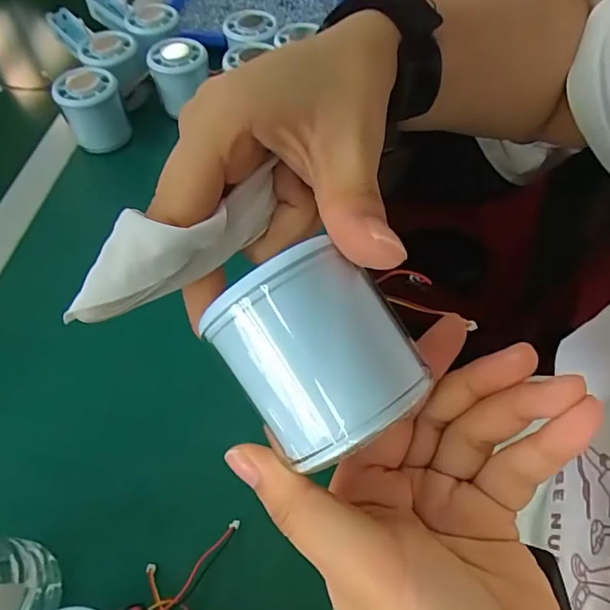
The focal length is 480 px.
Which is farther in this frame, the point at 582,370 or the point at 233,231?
the point at 582,370

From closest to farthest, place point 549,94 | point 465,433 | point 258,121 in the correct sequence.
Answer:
point 258,121
point 465,433
point 549,94

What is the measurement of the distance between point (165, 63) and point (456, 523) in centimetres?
46.9

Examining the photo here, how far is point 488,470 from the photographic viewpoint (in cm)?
17.7

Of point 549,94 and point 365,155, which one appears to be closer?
point 365,155

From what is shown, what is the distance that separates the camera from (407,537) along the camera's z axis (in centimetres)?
14.3

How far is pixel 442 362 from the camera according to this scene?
0.182 metres

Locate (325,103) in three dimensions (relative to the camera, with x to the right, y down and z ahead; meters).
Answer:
(0.007, -0.068, 0.163)

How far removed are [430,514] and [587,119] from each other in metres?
0.252

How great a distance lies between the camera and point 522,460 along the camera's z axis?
16.6cm

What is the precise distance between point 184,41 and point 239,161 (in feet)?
1.321

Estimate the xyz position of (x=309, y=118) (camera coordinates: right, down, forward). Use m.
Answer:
(0.001, -0.063, 0.161)

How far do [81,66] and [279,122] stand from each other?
1.343ft

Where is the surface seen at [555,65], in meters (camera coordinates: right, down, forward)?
(0.156, -0.149, 0.298)

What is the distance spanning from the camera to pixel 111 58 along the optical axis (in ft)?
1.551

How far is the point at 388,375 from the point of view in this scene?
0.137 meters

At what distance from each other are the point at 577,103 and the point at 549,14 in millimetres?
56

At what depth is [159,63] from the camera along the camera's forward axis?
469mm

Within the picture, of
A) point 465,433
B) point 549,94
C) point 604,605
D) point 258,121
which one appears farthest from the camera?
point 549,94

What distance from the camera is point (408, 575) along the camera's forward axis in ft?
0.442

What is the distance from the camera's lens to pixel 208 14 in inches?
24.36

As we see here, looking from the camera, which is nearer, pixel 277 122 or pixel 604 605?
pixel 277 122

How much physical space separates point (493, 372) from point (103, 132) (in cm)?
43.9
